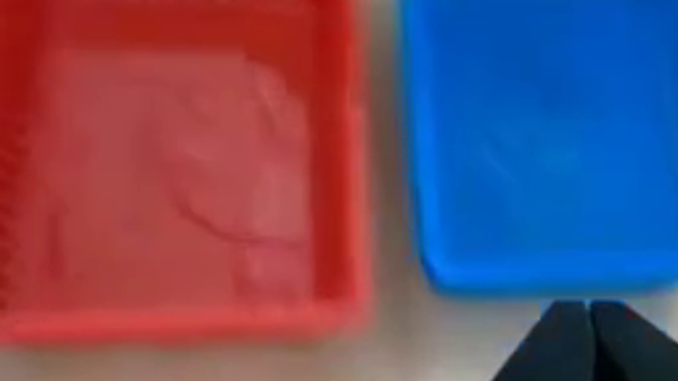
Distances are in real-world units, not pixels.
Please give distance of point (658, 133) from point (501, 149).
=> 6.1 centimeters
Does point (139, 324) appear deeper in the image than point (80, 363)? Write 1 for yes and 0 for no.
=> 0
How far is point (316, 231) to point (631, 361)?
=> 20.3 centimeters
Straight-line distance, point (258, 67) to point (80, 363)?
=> 11.1 centimeters
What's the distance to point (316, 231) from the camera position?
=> 28.1 centimeters
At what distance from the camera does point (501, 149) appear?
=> 30.4 centimeters
